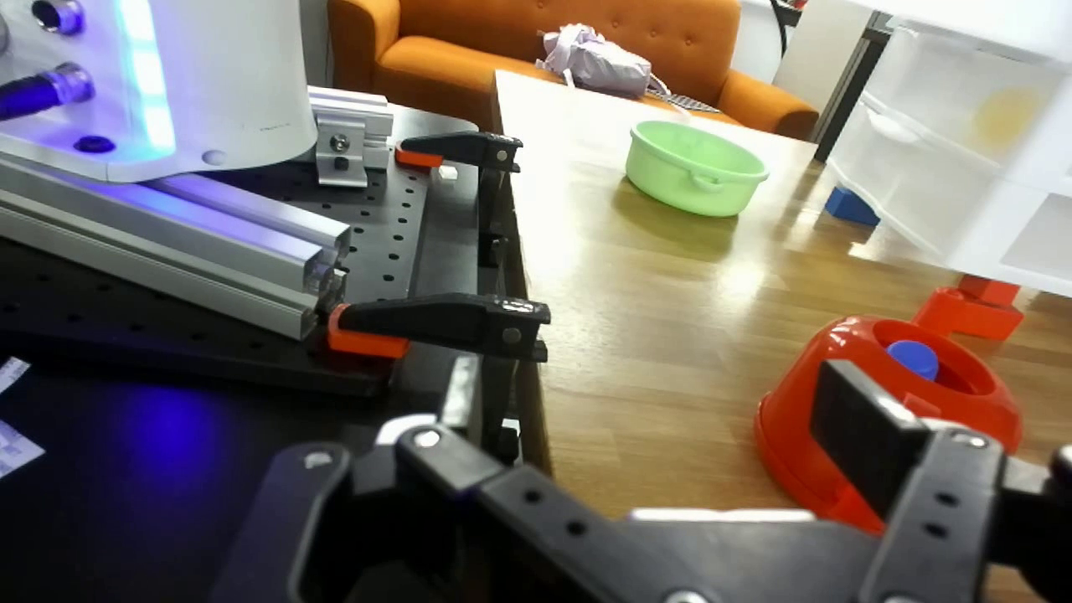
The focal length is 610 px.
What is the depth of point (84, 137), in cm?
28.8
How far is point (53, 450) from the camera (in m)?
0.231
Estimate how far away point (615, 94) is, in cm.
260.9
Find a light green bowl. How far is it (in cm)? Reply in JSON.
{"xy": [690, 168], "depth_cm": 60.3}
